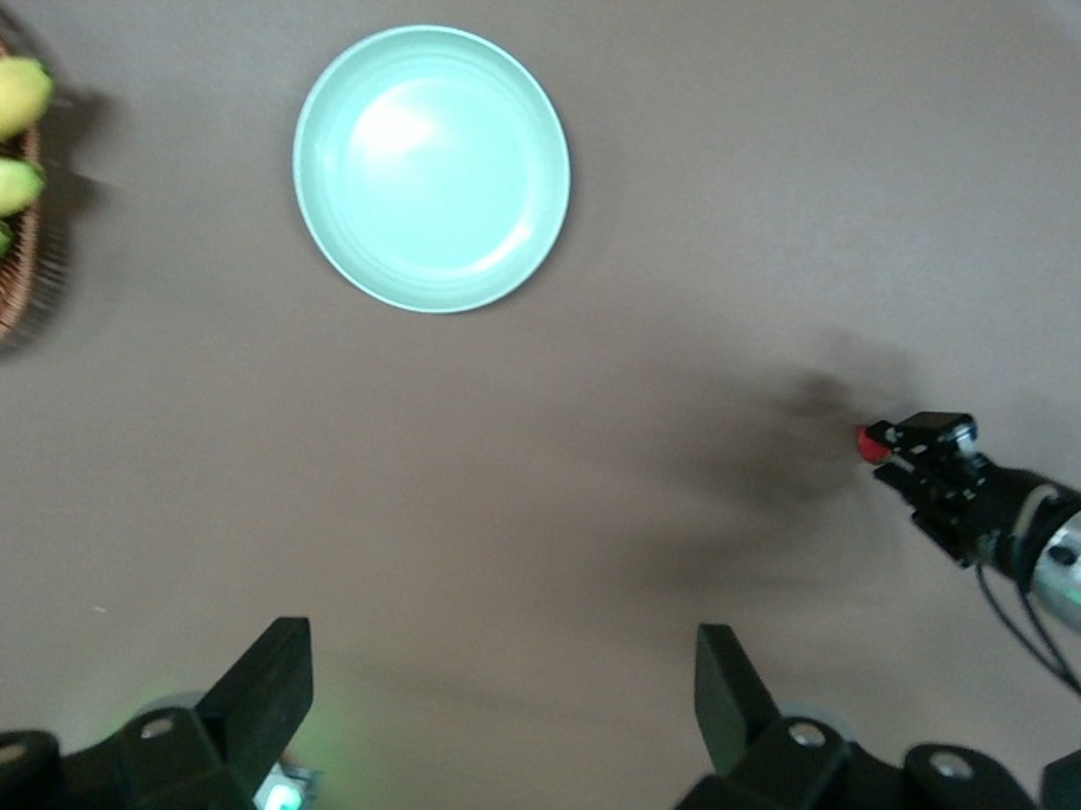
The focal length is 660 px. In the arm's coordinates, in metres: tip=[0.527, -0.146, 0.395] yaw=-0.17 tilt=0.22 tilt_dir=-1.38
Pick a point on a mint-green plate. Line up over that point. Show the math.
Mint-green plate: at (433, 164)
Spot straight below the gripper: (495, 350)
Offset right in the image ≈ -0.042 m
Offset up in the image ≈ 0.146 m
Image right, in the arm's axes = (cos(yaw), sin(yaw)) = (cos(-0.17), sin(-0.17)) = (0.986, -0.169)
Image up, in the arm's axes = (-sin(yaw), cos(yaw)) = (0.169, 0.986)
Move = offset right × image right + offset up × image up = -0.042 × (0.986, -0.169) + 0.146 × (0.169, 0.986) = (-0.017, 0.151) m
New position = tip + move = (0.527, -0.146) + (-0.017, 0.151) = (0.510, 0.005) m
Distance to move = √((-0.017)² + 0.151²) = 0.152 m
Already lined up (within 0.02 m)? 0.152 ≥ 0.02, so no
